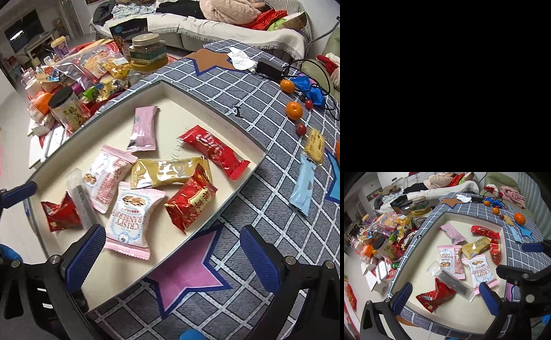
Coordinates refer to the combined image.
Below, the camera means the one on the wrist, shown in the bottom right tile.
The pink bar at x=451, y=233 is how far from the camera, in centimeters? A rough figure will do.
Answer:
20 centimeters.
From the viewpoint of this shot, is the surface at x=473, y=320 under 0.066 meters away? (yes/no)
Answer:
No.
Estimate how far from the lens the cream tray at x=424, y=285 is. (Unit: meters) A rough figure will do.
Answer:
0.16 meters.
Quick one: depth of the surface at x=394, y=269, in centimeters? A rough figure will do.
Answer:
40 centimeters.
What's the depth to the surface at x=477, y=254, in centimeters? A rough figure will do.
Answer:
17 centimeters.
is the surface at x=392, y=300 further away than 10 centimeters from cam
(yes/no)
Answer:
No.
